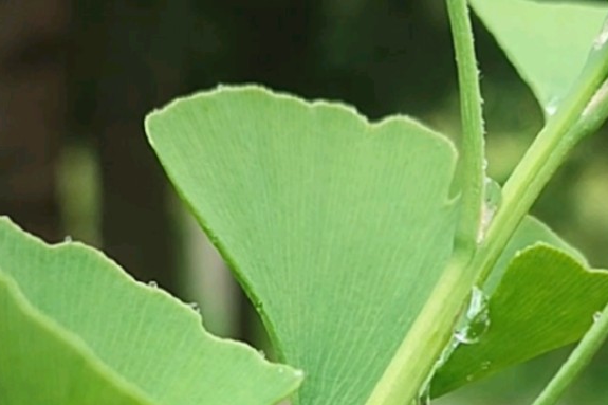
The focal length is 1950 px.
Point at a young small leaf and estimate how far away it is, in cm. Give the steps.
Pixel: (315, 229)
Edge pixels: (249, 87), (382, 372)
Apparent size = √((382 - 249)² + (372 - 87)²) = 315 px
True size ≈ 3.6 cm
Distance = focal length · true size / apparent size = 1950 · 3.6 / 315 = 22.3 cm
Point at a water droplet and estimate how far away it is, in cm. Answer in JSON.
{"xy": [489, 206], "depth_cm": 20.0}
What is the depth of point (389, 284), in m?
0.224
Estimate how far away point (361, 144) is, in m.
0.232
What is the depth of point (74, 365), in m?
0.159
